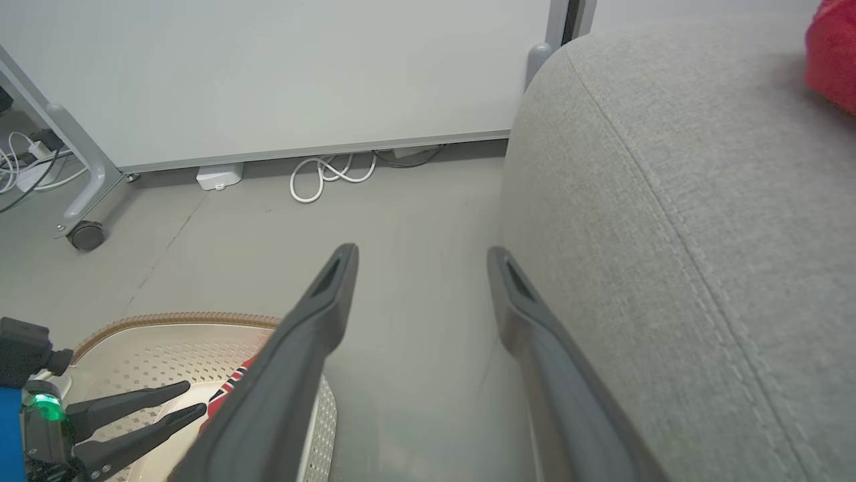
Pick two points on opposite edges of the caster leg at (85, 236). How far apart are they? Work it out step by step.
Actual size ≈ 6.7 cm
Opposite edges: (74, 247), (100, 224)
Size in pixels = √((100 − 74)² + (247 − 224)²) = 35 px
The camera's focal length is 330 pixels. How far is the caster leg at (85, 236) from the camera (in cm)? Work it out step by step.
Distance = focal length × actual size ÷ size in pixels = 330 × 6.7 ÷ 35 = 63.2 cm
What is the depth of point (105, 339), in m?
0.337
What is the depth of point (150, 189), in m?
0.780
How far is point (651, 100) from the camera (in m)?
0.195
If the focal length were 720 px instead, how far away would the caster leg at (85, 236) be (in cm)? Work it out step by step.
Distance = focal length × actual size ÷ size in pixels = 720 × 6.7 ÷ 35 = 137.8 cm
